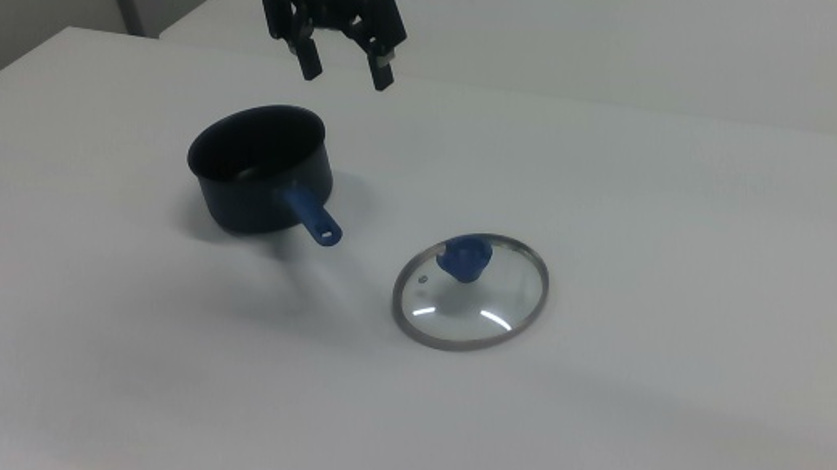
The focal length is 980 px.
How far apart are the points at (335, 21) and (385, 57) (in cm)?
5.6
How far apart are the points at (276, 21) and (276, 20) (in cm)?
0.2
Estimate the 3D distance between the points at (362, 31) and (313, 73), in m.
0.103
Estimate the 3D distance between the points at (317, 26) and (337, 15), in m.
0.040
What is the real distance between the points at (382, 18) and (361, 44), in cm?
3.9
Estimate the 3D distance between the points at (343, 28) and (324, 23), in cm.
3.0
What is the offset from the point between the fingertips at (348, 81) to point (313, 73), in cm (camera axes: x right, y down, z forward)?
-3.7, -0.9, 2.0
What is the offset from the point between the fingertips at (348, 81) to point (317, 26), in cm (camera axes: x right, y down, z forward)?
-2.5, -5.0, -3.3
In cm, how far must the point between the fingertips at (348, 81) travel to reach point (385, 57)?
6.5
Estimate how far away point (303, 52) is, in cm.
95.5
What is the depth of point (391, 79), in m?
0.915
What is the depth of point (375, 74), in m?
0.906
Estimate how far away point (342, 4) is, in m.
0.882
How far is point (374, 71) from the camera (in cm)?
90.5
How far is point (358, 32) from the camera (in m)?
0.887
